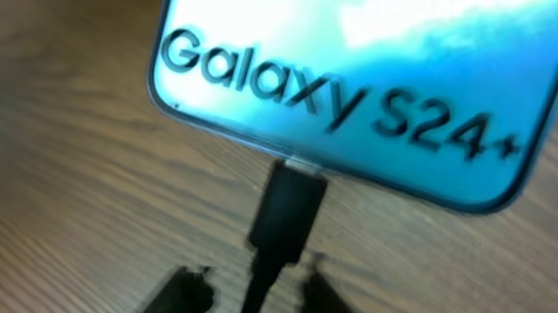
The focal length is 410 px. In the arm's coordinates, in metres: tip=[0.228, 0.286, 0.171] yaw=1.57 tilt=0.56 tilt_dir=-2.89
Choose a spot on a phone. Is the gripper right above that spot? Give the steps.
Phone: pixel (376, 36)
Going straight down, the gripper lands at: (300, 222)
Error right in the picture ≈ 0.025 m
Error up in the picture ≈ 0.051 m
Picture right, in the arm's axes = (cos(yaw), sin(yaw)) = (cos(1.57), sin(1.57)) = (0.001, 1.000)
Picture up, in the arm's axes = (-sin(yaw), cos(yaw)) = (-1.000, 0.001)
Move = error right × picture right + error up × picture up = 0.025 × (0.001, 1.000) + 0.051 × (-1.000, 0.001) = (-0.051, 0.025) m
New position = tip + move = (0.228, 0.286) + (-0.051, 0.025) = (0.177, 0.311) m
Length of the move = √((-0.051)² + 0.025²) = 0.057 m
Lined up (within 0.02 m)? 0.057 ≥ 0.02, so no
